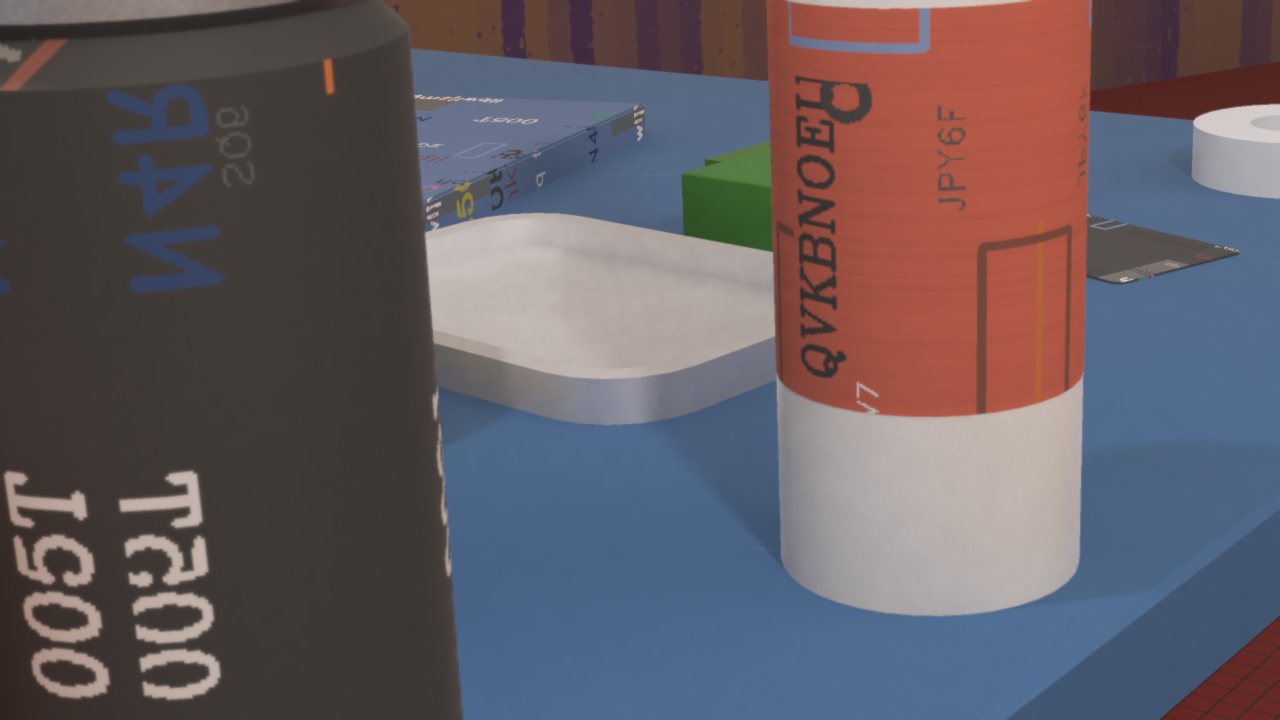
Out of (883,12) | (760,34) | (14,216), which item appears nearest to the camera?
(14,216)

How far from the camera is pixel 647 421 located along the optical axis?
0.50 m

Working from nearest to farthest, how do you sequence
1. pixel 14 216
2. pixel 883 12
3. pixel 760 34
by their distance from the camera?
pixel 14 216 → pixel 883 12 → pixel 760 34

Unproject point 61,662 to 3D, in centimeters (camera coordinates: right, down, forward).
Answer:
(-7.2, 3.7, 25.4)

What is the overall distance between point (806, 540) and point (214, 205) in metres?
0.19

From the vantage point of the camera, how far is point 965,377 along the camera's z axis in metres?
0.38

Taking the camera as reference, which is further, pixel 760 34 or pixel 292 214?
pixel 760 34

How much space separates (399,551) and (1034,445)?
15.9cm

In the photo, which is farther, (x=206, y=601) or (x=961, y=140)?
(x=961, y=140)

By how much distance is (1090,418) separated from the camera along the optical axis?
0.49 m

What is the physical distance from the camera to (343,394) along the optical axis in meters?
0.25

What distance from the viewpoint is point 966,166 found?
364mm

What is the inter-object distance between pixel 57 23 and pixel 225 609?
0.07 meters

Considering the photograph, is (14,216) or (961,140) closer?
(14,216)

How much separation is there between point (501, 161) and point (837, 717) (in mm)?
418

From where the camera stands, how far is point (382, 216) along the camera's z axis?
0.836 feet

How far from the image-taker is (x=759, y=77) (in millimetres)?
4005

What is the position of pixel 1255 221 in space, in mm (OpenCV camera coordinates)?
(200, -45, 665)

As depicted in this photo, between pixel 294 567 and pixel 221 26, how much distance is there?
66 millimetres

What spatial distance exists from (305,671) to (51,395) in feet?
0.15

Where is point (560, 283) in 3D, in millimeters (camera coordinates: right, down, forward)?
(-24, -23, 619)

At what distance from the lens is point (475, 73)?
1013mm

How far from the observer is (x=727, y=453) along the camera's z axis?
48.0 centimetres
